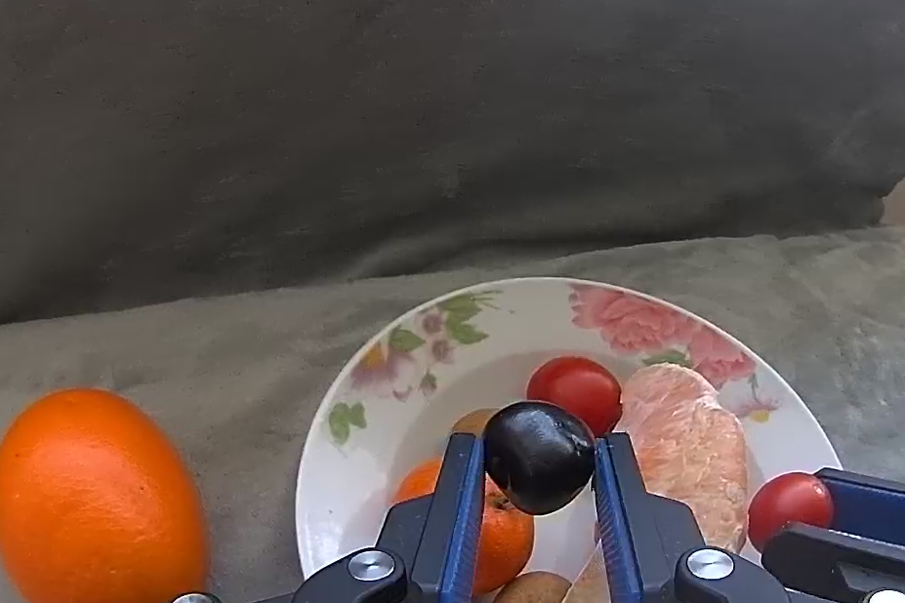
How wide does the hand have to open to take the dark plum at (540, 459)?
About 21 millimetres, judging by the image.
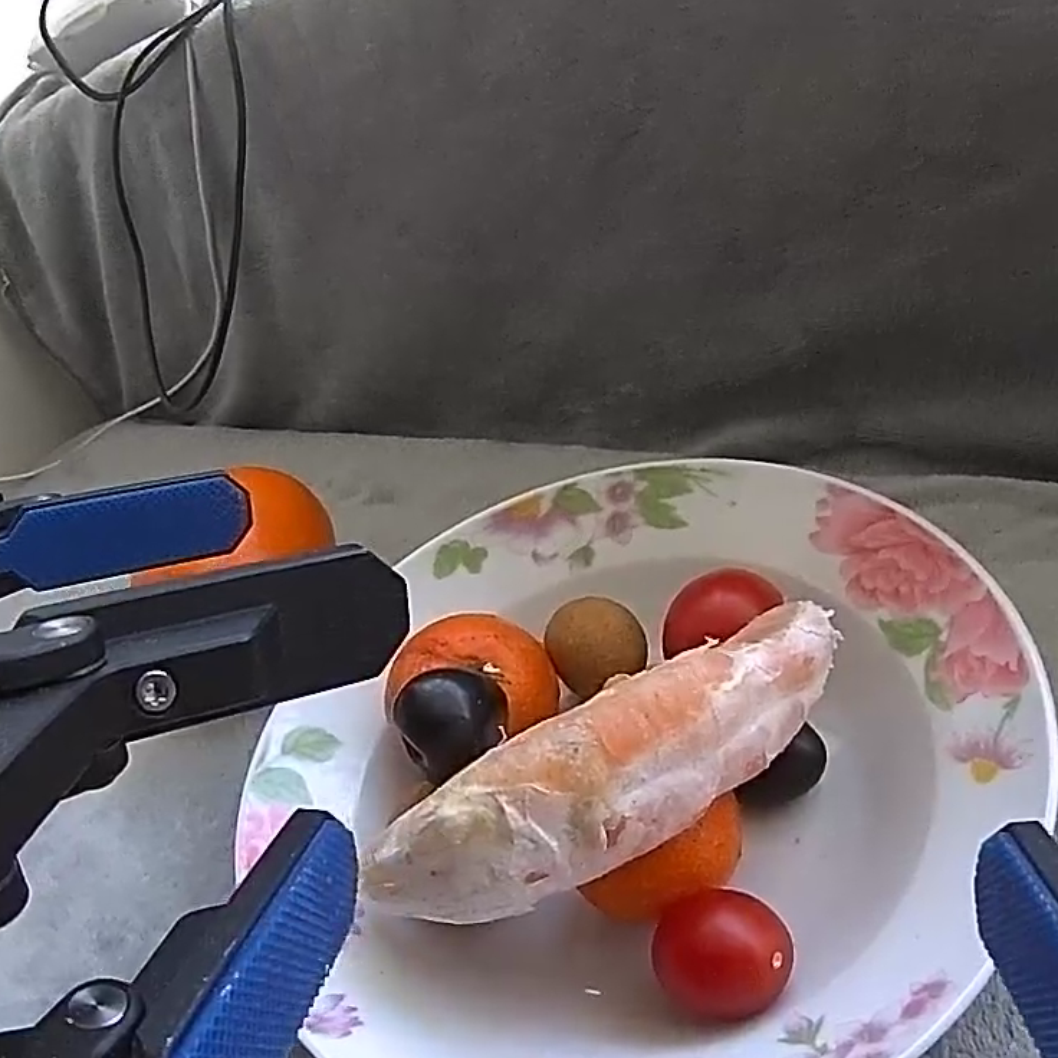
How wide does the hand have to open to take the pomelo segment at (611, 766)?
About 27 millimetres, judging by the image.
